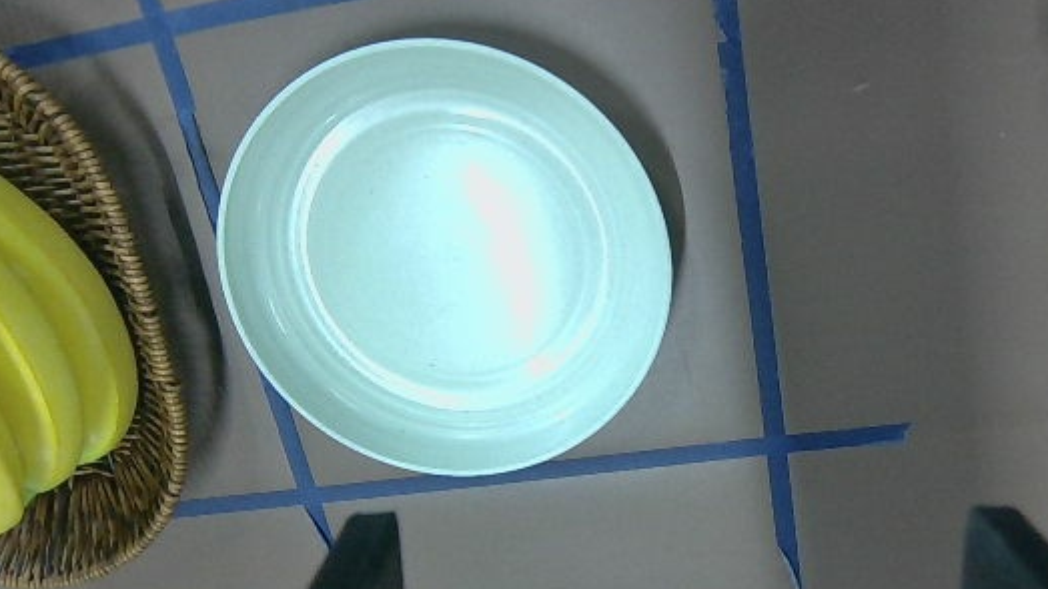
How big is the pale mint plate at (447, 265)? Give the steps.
True size ≈ 19.6 cm
Opposite edges: (219, 257), (670, 257)
Size in the image = 670 − 219 = 451 px
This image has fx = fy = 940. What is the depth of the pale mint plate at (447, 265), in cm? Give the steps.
Depth = focal length × true size / size in the image = 940 × 19.6 / 451 = 40.9 cm
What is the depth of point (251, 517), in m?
0.488
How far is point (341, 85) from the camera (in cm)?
38.1
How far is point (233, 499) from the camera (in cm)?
48.5
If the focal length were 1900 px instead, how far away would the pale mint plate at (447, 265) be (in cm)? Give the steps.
Depth = focal length × true size / size in the image = 1900 × 19.6 / 451 = 82.6 cm
